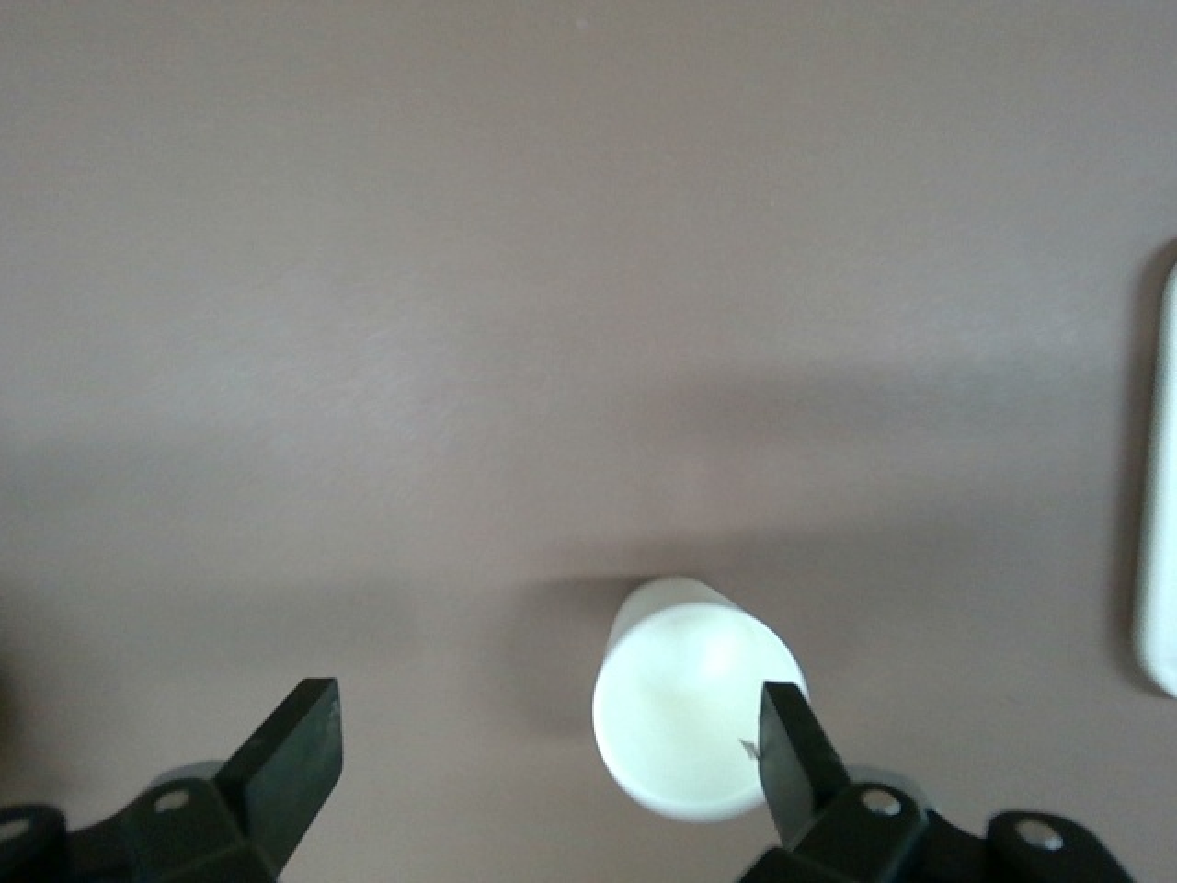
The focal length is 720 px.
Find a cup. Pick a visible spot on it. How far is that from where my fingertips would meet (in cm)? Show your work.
Where the fingertips would meet: at (549, 718), depth ~ 16.4 cm
Cup: at (688, 663), depth ~ 30.3 cm
Ahead = object depth - fingertip depth = 30.3 - 16.4 = 13.9 cm
Right of the fingertips ~ 5.0 cm
Down from the fingertips ~ 2.9 cm
Distance = sqrt(ahead**2 + right**2 + down**2) = sqrt(13.9**2 + 5.0**2 + 2.9**2) = 15.1 cm
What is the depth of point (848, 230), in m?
0.323
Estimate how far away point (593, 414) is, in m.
0.329
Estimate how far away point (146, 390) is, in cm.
32.9
